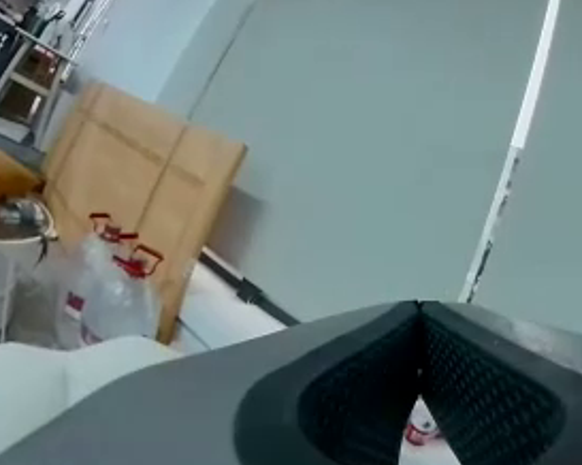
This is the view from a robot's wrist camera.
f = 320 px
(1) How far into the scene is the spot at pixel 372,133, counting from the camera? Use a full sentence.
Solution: The spot at pixel 372,133 sits 49.8 inches from the camera.
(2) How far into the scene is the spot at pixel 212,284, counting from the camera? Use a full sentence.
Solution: The spot at pixel 212,284 sits 65.1 inches from the camera.
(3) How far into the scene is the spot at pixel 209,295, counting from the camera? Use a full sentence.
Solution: The spot at pixel 209,295 sits 60.9 inches from the camera.
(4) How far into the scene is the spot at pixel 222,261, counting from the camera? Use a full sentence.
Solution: The spot at pixel 222,261 sits 67.4 inches from the camera.
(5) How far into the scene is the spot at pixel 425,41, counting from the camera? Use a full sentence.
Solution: The spot at pixel 425,41 sits 45.0 inches from the camera.
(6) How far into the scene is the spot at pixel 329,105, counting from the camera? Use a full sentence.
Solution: The spot at pixel 329,105 sits 55.6 inches from the camera.
